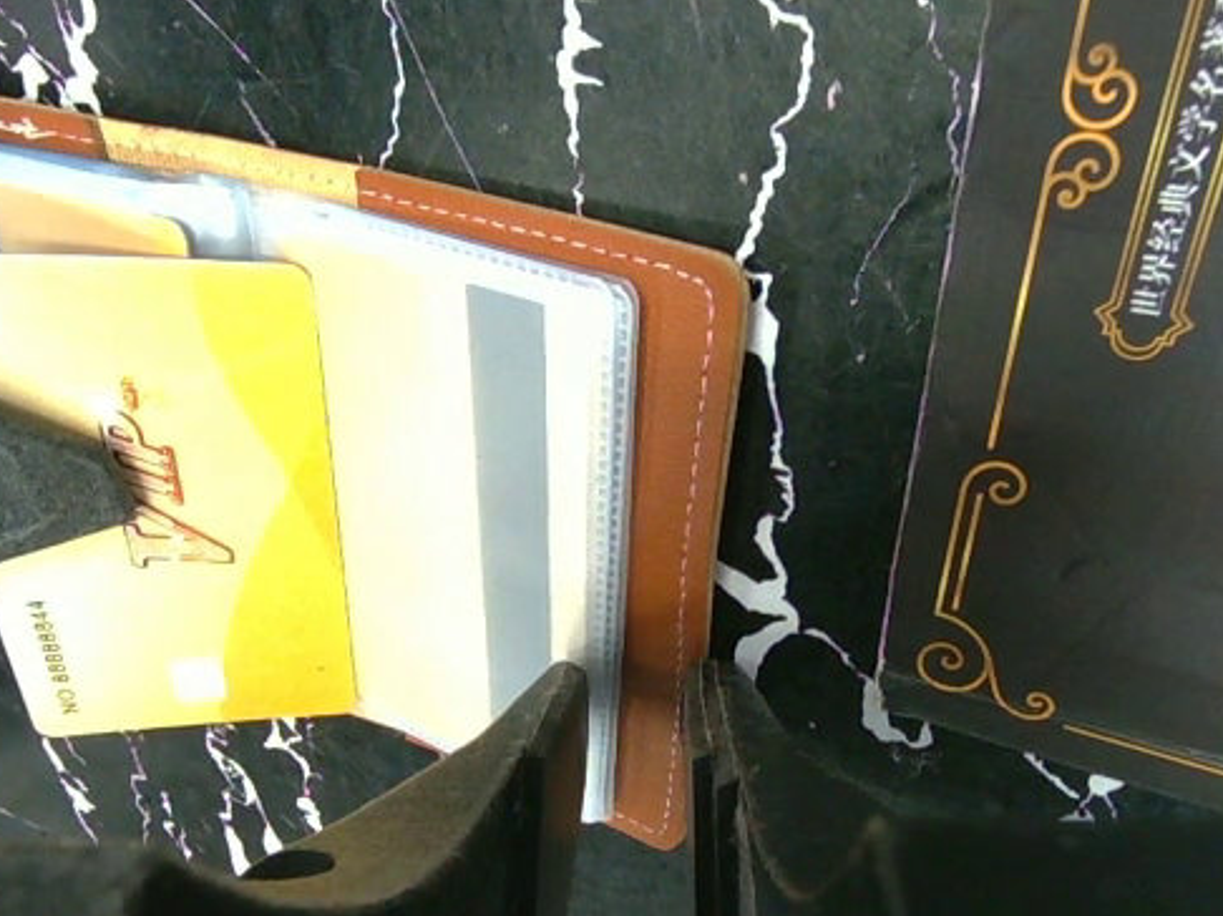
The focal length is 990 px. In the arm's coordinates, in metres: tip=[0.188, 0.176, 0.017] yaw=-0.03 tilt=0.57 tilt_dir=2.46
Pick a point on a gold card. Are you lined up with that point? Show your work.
Gold card: at (197, 612)
Going straight down, the gripper lands at: (638, 672)
Gap right in the image ~ -0.073 m
Gap up in the image ~ -0.001 m
Image right, in the arm's axes = (cos(yaw), sin(yaw)) = (cos(-0.03), sin(-0.03)) = (1.000, -0.030)
Image up, in the arm's axes = (-sin(yaw), cos(yaw)) = (0.030, 1.000)
Move = gap right * image right + gap up * image up = -0.073 * (1.000, -0.030) + (-0.001) * (0.030, 1.000) = (-0.073, 0.001) m
Target = tip + move = (0.188, 0.176) + (-0.073, 0.001) = (0.115, 0.177) m
Distance to move = sqrt((-0.073)**2 + 0.001**2) = 0.073 m
Lined up (within 0.02 m)? 0.073 >= 0.02, so no
